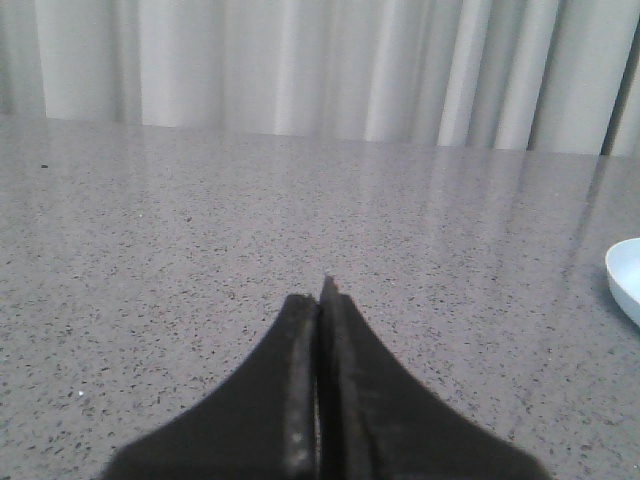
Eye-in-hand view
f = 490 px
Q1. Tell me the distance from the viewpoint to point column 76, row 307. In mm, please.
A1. 272 millimetres.

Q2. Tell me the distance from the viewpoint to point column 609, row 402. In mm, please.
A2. 233 millimetres.

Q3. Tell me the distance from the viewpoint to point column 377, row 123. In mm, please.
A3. 706 millimetres.

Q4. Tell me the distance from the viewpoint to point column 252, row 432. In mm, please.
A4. 63 millimetres.

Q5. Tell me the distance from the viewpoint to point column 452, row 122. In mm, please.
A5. 702 millimetres.

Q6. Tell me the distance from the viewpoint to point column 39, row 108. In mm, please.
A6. 683 millimetres.

